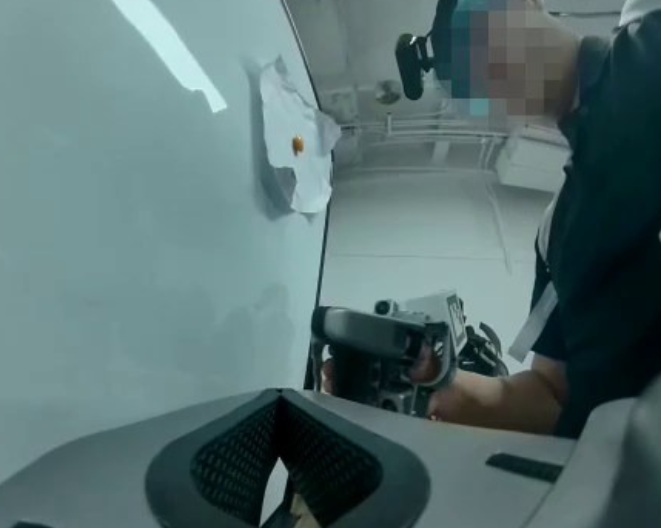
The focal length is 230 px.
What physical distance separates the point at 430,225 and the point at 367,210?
0.640 metres

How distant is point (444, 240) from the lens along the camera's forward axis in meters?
2.176

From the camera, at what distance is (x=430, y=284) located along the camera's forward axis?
79.61 inches

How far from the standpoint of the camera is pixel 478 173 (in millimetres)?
2330

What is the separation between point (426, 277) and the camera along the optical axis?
2049mm

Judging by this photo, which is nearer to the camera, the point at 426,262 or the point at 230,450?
the point at 230,450

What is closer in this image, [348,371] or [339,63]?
[348,371]

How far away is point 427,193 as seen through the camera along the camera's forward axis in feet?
7.895

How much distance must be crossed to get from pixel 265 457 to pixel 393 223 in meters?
2.374

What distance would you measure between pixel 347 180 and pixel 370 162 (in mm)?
326

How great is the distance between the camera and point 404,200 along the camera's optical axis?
2406 millimetres

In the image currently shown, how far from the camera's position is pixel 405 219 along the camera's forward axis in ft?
7.610

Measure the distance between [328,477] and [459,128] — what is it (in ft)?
8.696

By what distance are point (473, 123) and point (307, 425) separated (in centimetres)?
264.3

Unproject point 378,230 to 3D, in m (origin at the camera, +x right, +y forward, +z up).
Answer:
(0.471, 2.305, 0.331)

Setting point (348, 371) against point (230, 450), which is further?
point (348, 371)

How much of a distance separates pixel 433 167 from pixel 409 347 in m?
2.728

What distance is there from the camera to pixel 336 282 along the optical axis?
2132 mm

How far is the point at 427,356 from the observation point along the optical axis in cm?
21.5

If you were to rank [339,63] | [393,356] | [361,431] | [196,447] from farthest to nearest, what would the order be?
[339,63] → [393,356] → [361,431] → [196,447]

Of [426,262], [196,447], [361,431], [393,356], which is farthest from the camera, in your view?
[426,262]

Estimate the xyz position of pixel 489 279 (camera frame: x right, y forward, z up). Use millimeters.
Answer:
(1425, 1969, -125)

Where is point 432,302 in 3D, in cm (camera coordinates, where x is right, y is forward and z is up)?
(10.9, 24.6, -4.0)
